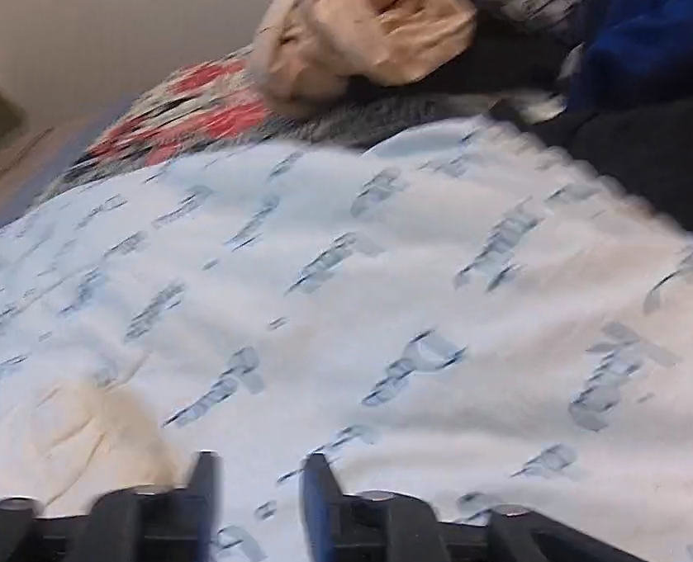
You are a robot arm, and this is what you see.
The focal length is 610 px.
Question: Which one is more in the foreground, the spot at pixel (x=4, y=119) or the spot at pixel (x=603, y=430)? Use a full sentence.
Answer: Of the two, the spot at pixel (x=4, y=119) and the spot at pixel (x=603, y=430), the one nearest the camera is the spot at pixel (x=603, y=430).

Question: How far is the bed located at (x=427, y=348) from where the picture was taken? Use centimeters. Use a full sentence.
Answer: The camera is separated from the bed located at (x=427, y=348) by 20.6cm.

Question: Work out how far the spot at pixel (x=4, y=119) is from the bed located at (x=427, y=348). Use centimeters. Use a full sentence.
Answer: The spot at pixel (x=4, y=119) and the bed located at (x=427, y=348) are 196.0cm apart.

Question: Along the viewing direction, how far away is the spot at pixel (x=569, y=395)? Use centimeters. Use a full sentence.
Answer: Judging by eye, the spot at pixel (x=569, y=395) is 17.0cm from the camera.

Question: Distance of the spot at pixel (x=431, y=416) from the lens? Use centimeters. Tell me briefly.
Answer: The spot at pixel (x=431, y=416) sits 18.7cm from the camera.

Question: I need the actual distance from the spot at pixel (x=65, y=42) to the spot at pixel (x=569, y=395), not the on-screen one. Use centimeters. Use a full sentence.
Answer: Measured in 3D, the distance from the spot at pixel (x=65, y=42) to the spot at pixel (x=569, y=395) is 193.2cm.

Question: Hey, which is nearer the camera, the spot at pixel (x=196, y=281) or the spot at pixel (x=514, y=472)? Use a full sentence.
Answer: Depth-wise, of the spot at pixel (x=196, y=281) and the spot at pixel (x=514, y=472), the nearer is the spot at pixel (x=514, y=472).

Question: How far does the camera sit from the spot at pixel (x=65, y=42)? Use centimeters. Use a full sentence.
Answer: Judging by eye, the spot at pixel (x=65, y=42) is 167.7cm from the camera.

